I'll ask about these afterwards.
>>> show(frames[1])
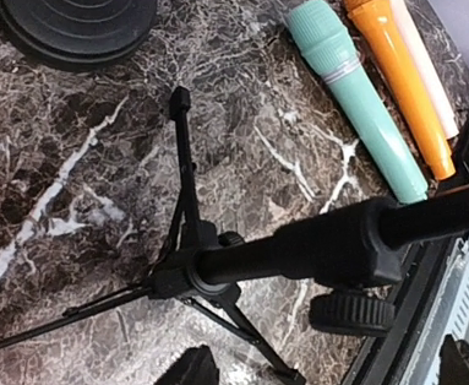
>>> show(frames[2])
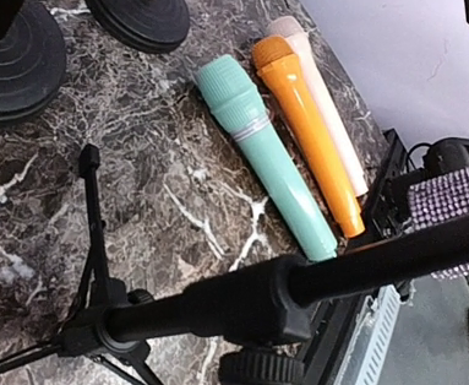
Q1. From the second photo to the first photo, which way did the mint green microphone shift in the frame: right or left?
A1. Right

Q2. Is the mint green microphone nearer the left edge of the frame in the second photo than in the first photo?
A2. Yes

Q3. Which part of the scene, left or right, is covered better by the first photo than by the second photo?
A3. Left

